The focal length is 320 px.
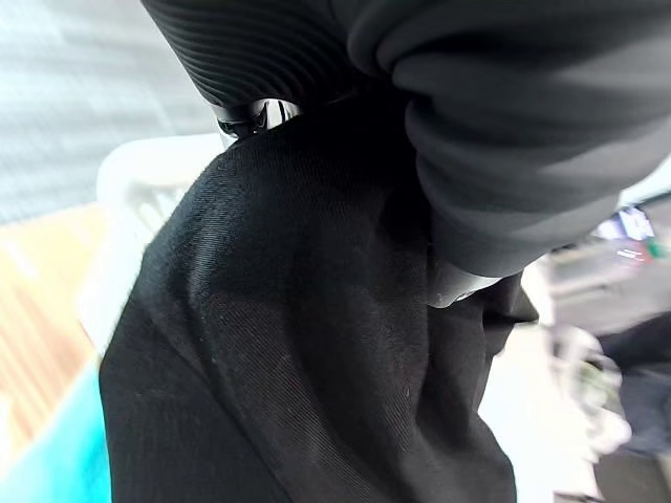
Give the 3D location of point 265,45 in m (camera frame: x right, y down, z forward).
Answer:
(-0.018, -0.050, 0.073)

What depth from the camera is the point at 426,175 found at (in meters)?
0.071

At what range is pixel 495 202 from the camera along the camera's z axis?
0.219ft

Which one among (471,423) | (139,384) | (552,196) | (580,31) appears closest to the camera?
(580,31)

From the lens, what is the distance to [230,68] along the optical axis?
0.082 metres

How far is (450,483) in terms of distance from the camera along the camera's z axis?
11.0 cm

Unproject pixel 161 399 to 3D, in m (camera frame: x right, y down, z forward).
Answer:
(-0.048, 0.036, 0.083)

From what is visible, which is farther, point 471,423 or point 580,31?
point 471,423

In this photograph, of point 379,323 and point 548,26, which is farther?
point 379,323

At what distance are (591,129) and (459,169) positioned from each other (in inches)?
0.82

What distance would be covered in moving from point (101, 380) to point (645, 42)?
0.137 m

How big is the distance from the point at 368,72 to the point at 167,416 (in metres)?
0.096

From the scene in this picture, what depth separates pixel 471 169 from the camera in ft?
0.203

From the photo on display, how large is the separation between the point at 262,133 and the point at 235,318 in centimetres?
4.7

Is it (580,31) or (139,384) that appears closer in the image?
(580,31)

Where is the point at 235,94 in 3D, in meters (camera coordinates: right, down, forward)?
(-0.031, -0.048, 0.091)

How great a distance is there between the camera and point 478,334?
15.7 centimetres

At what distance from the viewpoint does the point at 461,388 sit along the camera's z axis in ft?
0.433

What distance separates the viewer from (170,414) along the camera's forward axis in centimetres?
8.2

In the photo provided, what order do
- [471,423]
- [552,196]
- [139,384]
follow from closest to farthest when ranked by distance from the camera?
[552,196]
[139,384]
[471,423]

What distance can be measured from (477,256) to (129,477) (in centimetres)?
10.8

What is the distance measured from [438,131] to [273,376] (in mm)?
65

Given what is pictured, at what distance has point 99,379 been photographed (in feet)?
0.318
